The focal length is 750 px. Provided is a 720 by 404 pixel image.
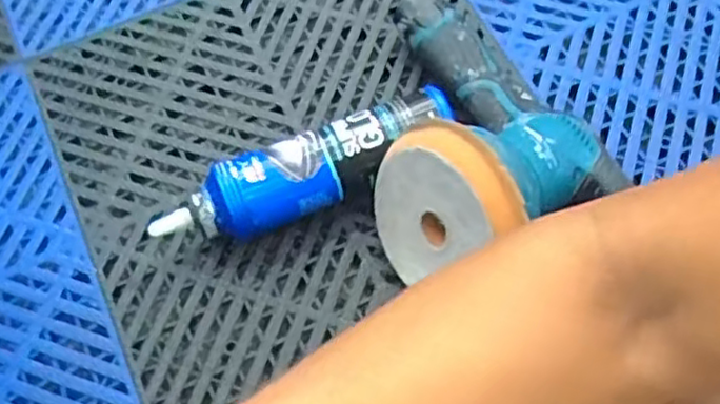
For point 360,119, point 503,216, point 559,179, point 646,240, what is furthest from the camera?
point 360,119

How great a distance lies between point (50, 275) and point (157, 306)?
0.094 m

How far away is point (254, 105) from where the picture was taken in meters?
0.677

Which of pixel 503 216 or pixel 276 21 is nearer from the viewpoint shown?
pixel 503 216

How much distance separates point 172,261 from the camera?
612 mm

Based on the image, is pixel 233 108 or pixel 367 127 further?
pixel 233 108

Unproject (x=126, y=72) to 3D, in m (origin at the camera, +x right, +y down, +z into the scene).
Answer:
(-0.216, -0.120, 0.699)

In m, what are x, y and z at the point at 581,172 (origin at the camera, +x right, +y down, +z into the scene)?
(0.161, -0.022, 0.549)

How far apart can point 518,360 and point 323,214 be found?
38.1cm

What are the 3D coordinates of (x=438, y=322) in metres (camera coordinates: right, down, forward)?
(0.027, 0.042, 0.260)

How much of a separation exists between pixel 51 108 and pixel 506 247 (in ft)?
1.755

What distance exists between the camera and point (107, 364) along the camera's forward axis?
57.2 centimetres

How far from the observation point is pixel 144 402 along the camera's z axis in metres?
0.558

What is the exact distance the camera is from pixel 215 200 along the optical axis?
22.53 inches

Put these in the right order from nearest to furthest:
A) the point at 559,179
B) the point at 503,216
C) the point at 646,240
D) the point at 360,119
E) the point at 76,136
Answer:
1. the point at 646,240
2. the point at 503,216
3. the point at 559,179
4. the point at 360,119
5. the point at 76,136

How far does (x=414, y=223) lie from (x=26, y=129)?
366mm

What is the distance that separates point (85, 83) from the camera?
2.266ft

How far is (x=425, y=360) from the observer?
25.6 cm

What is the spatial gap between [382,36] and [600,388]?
0.506 metres

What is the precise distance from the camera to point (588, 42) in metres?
0.694

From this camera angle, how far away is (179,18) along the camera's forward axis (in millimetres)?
725

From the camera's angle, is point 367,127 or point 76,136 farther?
point 76,136

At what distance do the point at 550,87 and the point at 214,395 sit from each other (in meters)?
0.388
